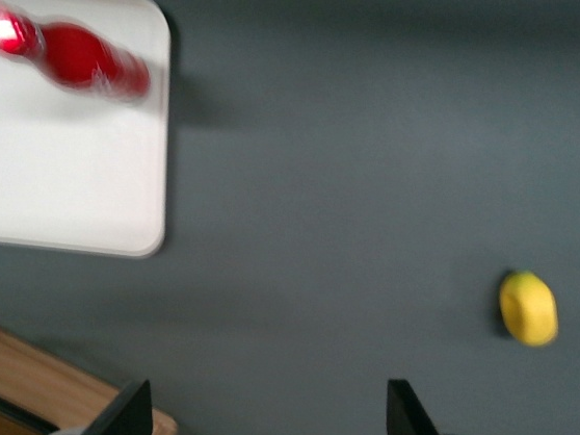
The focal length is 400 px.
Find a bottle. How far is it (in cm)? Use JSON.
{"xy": [69, 54], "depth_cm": 29.6}
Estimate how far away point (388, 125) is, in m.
0.423
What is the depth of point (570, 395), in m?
0.504
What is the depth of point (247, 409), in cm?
50.9
